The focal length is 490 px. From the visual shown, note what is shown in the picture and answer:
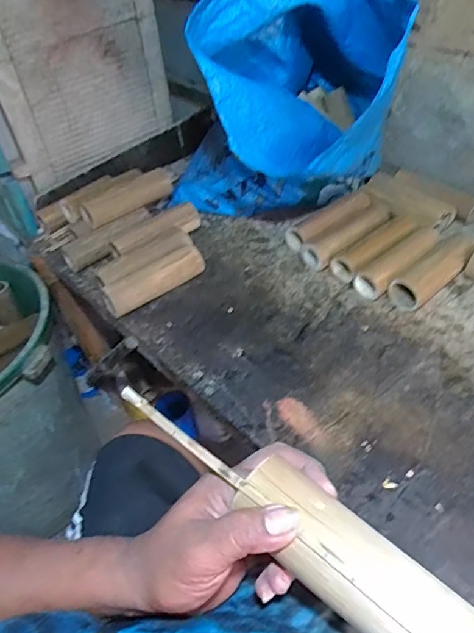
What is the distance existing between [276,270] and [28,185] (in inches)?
22.14

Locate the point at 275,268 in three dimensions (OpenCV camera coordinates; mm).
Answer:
(70, -90, 899)

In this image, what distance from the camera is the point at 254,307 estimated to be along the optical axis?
825mm

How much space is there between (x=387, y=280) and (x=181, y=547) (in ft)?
2.001

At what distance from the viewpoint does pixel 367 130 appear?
76.0 centimetres

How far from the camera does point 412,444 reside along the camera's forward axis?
618mm

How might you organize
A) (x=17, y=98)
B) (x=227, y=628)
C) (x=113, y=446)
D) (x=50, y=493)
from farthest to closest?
(x=50, y=493) > (x=17, y=98) > (x=113, y=446) > (x=227, y=628)

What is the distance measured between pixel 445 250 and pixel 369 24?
39.6cm

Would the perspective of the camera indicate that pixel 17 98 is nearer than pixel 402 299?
No

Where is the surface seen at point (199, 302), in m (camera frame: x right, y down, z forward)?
(-0.065, -0.024, 0.843)

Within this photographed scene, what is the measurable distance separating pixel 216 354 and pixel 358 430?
0.243 meters

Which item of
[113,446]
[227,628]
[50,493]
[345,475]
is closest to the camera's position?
[227,628]

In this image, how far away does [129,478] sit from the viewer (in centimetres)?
63.0

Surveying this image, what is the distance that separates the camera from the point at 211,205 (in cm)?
102.4

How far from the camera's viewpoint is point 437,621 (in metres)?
0.241

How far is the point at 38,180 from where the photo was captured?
1040 millimetres

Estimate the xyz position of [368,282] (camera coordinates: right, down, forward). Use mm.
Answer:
(218, -57, 805)

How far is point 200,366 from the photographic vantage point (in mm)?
740

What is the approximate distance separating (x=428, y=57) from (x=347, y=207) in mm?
325

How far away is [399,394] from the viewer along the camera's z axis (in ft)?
2.208

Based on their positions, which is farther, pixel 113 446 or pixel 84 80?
pixel 84 80

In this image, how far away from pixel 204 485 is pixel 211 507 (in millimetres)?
15

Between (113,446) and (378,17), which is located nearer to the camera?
(113,446)
